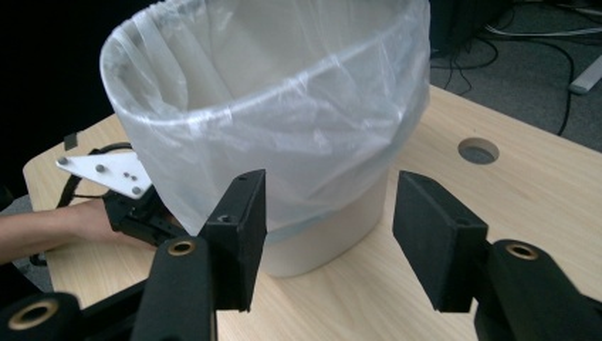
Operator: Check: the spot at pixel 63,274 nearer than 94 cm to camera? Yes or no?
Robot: Yes.
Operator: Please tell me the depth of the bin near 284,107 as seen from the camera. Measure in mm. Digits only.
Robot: 153
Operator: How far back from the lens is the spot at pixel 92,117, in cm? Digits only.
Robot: 118.6
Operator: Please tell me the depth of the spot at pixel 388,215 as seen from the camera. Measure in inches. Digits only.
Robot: 14.6
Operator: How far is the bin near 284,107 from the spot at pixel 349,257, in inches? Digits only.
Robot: 9.3
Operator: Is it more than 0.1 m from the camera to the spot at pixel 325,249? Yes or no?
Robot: Yes.
